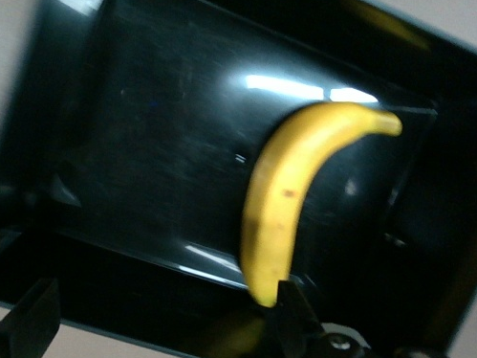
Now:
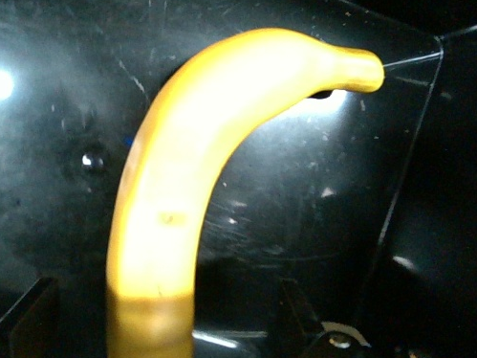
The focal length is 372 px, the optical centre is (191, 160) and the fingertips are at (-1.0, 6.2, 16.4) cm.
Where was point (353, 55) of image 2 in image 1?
[385, 115]
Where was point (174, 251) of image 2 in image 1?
[289, 209]
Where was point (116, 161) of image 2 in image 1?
[251, 160]
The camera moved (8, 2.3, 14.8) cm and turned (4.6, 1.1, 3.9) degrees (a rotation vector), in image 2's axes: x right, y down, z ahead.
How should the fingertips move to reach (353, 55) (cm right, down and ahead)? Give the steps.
In image 1: (385, 115)
Lens distortion: small
With the camera's turn undone = (385, 115) rotated by (-4.6, -1.1, -3.9) degrees = (372, 133)
Disparity in y = 133 − 55 = 78 px
Pixels from centre = 133 − 160 = -27 px
Depth = (focal length × move down − pixels from centre × move ahead) / disparity = (372 × 2.3 − (-27) × 14.8) / 78 = (855.6 − (-399.6)) / 78 = 1255.2 / 78 = 16.1 cm
Right of the camera = (x − centre x) × depth / focal length = (353 − 191) × 16.1 / 372 = 7.0 cm
Down from the camera = (y − centre y) × depth / focal length = (55 − 160) × 16.1 / 372 = -4.5 cm
Offset = (right, down, depth) − fingertips = (7.0, -4.5, 16.1) − (-1.0, 6.2, 16.4) = (8.0, -10.7, -0.3) cm
Is that point where the fingertips would close? no
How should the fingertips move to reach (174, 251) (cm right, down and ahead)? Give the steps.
In image 1: (289, 209)
Lens distortion: small
With the camera's turn undone = (289, 209) rotated by (-4.6, -1.1, -3.9) degrees = (287, 233)
Disparity in x = 287 − 174 = 113 px
Pixels from centre = 287 − 191 = 96 px
Depth = (focal length × move right − pixels from centre × move ahead) / disparity = (372 × 8 − 96 × 14.8) / 113 = (2976 − 1420.8) / 113 = 1555.2 / 113 = 13.8 cm
Right of the camera = (x − centre x) × depth / focal length = (174 − 191) × 13.8 / 372 = -0.6 cm
Down from the camera = (y − centre y) × depth / focal length = (251 − 160) × 13.8 / 372 = 3.4 cm
Offset = (right, down, depth) − fingertips = (-0.6, 3.4, 13.8) − (-1.0, 6.2, 16.4) = (0.4, -2.8, -2.6) cm
Is that point where the fingertips would close? no
